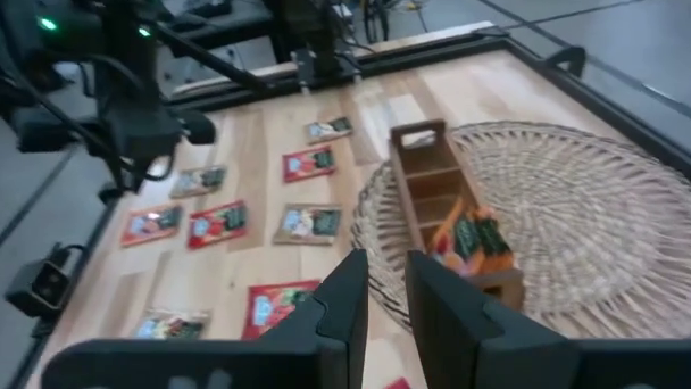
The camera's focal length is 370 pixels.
What is the depth value of the wicker basket seen at x=601, y=220, in metres? Just the number.

0.381

I want the one farther from the camera, point x=374, y=21 or point x=568, y=10.

point x=568, y=10

Which has the larger distance to the camera, point x=415, y=350 or point x=140, y=221?

point x=140, y=221

Please tell me the depth of point x=684, y=312 as seen from the camera. Measure in metres. Just the number.

0.298

please estimate depth for point x=499, y=140
Measure in metres. Just the number.

0.514

How much distance separates the camera from point x=238, y=274, in metres? Just the number.

0.417

Give an estimate of the distance between the wicker basket seen at x=601, y=220 and point x=374, y=21. Measure in metres. Just the number.

1.422

What distance is there between point x=415, y=350 and point x=238, y=274, in metres? Just the number.

0.212

